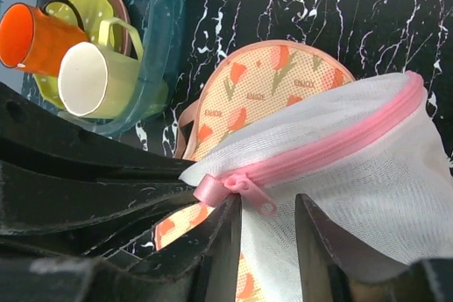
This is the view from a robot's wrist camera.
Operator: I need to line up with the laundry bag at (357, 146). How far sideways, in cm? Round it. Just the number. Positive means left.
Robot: -4
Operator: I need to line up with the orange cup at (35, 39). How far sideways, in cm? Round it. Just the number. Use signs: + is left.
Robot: 30
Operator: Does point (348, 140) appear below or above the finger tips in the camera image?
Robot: above
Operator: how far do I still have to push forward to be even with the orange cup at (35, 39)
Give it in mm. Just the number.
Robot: 316
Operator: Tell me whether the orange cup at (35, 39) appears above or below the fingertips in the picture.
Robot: above
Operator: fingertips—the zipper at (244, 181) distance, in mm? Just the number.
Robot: 12
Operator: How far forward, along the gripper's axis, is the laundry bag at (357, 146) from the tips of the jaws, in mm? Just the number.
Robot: 20
